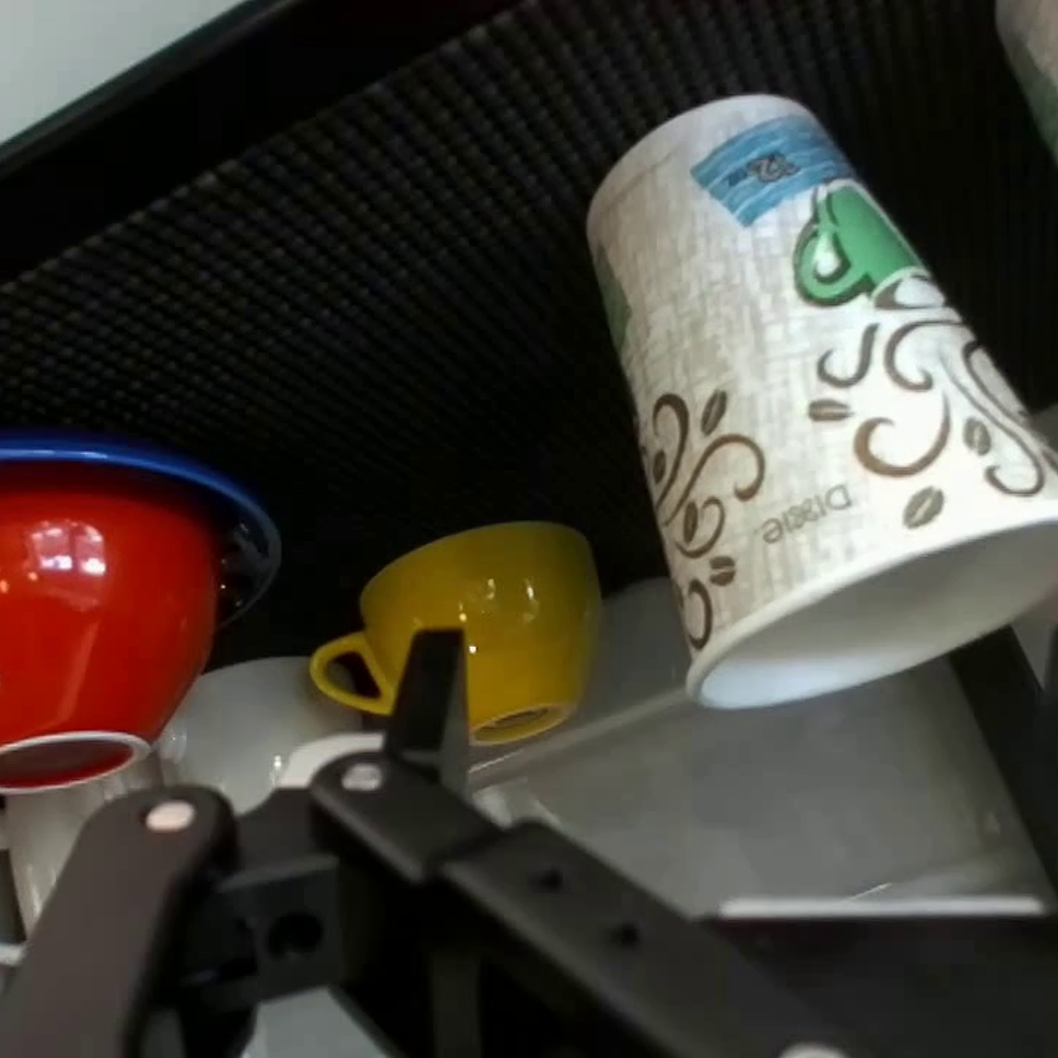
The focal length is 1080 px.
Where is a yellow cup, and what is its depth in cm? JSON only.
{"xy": [494, 617], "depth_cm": 38.1}
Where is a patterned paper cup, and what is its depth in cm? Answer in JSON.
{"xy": [816, 396], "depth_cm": 19.0}
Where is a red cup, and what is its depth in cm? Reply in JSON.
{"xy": [24, 617], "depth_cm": 24.7}
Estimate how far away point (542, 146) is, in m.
0.226
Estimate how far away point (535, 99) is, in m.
0.214
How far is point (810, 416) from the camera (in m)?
0.189
